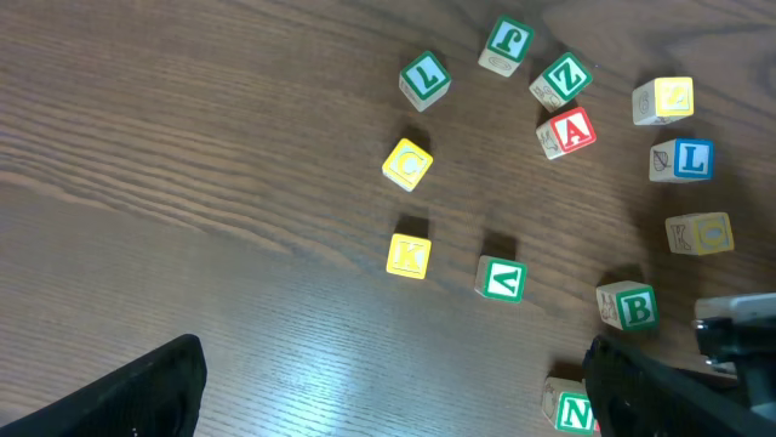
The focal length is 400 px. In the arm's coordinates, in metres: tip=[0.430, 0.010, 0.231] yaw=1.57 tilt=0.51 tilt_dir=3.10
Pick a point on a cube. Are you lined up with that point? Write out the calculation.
Cube: pixel (568, 131)
Spot straight below the gripper: (382, 273)
Offset right in the picture ≈ 0.142 m
Offset up in the picture ≈ 0.113 m
Picture right, in the arm's axes = (cos(yaw), sin(yaw)) = (cos(1.57), sin(1.57)) = (0.001, 1.000)
Picture up, in the arm's axes = (-sin(yaw), cos(yaw)) = (-1.000, 0.001)
Move = offset right * picture right + offset up * picture up = 0.142 * (0.001, 1.000) + 0.113 * (-1.000, 0.001) = (-0.113, 0.142) m
Goal = tip + move = (0.430, 0.010) + (-0.113, 0.142) = (0.317, 0.152) m
Length of the move = sqrt((-0.113)^2 + 0.142^2) = 0.181 m
Lined up (within 0.02 m)? 0.181 >= 0.02, so no
